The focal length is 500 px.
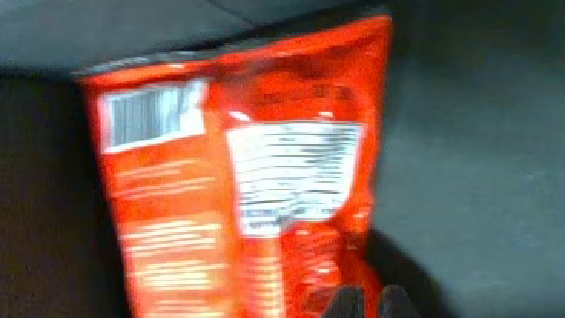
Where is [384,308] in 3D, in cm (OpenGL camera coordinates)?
(1.7, -2.4, -8.1)

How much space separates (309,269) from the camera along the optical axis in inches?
5.83

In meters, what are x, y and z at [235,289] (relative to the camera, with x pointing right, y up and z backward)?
(-0.013, -0.038, -0.152)

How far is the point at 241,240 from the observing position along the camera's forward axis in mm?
149

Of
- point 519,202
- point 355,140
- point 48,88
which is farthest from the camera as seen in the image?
point 48,88

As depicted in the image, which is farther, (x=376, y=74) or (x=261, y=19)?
(x=261, y=19)

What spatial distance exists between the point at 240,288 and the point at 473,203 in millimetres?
83

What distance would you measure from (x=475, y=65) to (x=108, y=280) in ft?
0.490

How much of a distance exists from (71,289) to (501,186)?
5.77 inches

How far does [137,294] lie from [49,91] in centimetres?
7.6

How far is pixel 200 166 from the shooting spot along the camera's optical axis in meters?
0.152

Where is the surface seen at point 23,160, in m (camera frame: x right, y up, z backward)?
(-0.080, 0.000, -0.171)

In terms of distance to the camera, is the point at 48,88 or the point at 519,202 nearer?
the point at 519,202

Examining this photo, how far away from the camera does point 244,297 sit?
0.151m

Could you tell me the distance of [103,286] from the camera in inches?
7.41

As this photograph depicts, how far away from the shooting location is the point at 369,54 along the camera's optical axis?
141mm

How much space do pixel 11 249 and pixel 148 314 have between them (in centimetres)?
4.3

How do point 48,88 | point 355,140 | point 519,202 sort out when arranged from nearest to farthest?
point 355,140 → point 519,202 → point 48,88

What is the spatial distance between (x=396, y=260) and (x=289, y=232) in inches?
2.06

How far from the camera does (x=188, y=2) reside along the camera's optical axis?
5.51 inches

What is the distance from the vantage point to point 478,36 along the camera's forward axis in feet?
0.529

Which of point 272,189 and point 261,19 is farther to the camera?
point 261,19

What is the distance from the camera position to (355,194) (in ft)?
0.490
